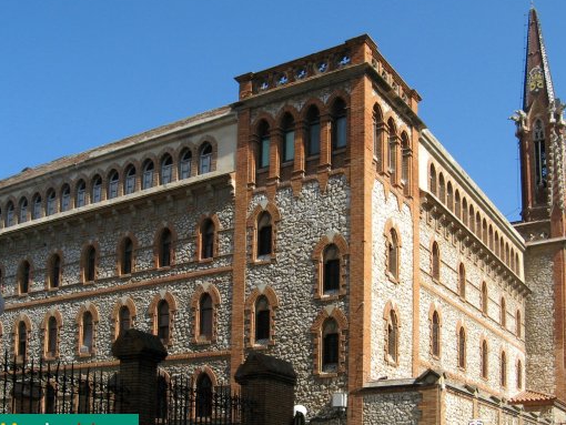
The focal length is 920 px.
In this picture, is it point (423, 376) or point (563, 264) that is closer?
point (423, 376)

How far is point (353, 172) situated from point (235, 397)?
13.8 meters

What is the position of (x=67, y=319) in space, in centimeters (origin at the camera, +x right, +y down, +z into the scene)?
(-855, 422, 3622)

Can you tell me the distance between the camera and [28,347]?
123ft

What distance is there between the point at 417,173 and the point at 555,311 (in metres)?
18.8

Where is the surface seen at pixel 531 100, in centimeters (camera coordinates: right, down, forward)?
(1534, -693, 5695)

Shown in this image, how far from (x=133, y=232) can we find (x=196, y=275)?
4.08m

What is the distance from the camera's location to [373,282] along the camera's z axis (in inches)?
1128

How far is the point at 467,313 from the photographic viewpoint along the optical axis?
39.0 m

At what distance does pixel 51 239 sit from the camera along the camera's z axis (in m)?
37.9

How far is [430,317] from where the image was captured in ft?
111

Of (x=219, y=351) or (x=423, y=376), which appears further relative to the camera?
(x=219, y=351)

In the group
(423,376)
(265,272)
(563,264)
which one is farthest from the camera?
(563,264)

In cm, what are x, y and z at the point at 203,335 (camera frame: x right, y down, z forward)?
(-274, 426, 3166)

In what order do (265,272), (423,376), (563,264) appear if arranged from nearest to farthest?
(423,376), (265,272), (563,264)

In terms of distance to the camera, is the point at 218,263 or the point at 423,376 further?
the point at 218,263

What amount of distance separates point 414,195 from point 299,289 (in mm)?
6193

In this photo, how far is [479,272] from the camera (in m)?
41.6

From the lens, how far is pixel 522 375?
4705cm

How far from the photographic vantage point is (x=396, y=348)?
2994 cm

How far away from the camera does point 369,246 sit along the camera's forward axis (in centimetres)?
2854

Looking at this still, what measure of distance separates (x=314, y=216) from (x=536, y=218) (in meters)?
26.3

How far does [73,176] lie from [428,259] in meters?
14.8
